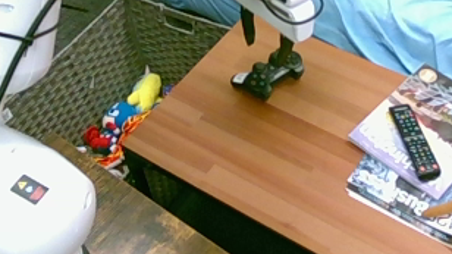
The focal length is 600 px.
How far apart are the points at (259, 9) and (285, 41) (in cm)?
7.8
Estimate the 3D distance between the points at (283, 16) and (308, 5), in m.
0.052
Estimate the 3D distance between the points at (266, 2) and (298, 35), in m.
0.090
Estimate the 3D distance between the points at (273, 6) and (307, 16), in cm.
7.0
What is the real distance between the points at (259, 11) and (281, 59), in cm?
10.4
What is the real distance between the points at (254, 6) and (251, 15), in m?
0.047
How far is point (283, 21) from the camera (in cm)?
106.9
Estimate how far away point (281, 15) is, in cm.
106.8
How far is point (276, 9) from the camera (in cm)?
107.0
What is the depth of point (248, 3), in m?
1.127
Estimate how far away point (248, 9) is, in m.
1.149
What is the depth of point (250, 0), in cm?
111.9
